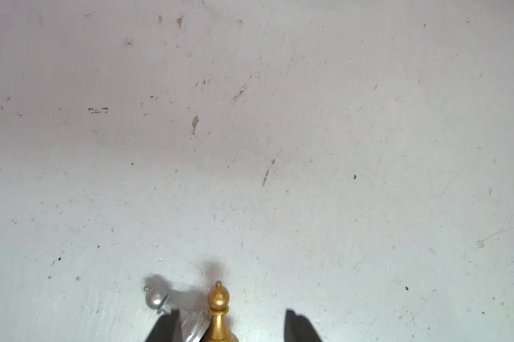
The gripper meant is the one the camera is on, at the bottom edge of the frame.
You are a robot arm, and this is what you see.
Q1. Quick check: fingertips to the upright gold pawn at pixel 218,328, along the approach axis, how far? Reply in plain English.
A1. Roughly 3.0 in ahead of the tips.

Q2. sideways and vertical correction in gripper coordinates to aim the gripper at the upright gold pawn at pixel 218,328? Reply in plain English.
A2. Go 0.3 in left and 4.0 in down.

